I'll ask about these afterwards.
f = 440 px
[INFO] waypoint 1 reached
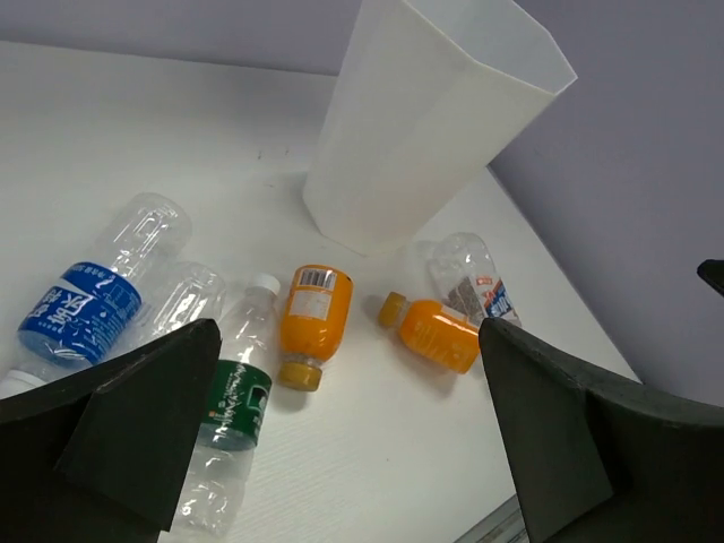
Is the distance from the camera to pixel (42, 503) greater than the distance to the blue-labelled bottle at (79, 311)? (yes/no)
no
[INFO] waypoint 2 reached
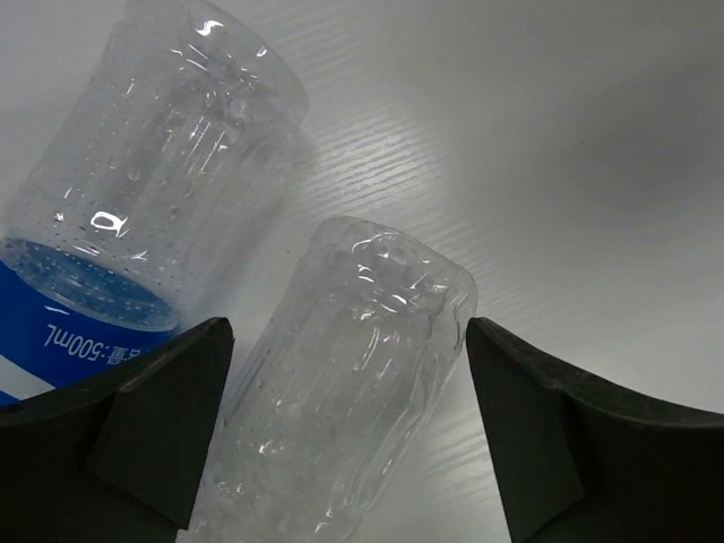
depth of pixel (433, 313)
18.2 centimetres
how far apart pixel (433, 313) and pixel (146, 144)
13.6 centimetres
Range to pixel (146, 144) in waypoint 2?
17.9 centimetres
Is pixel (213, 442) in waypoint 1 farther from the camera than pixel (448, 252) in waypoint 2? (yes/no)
yes
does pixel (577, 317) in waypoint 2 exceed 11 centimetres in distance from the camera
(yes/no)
yes
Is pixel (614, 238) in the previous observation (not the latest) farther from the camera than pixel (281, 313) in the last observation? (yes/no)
yes
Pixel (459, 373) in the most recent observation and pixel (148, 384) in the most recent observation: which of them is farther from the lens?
pixel (459, 373) in the most recent observation
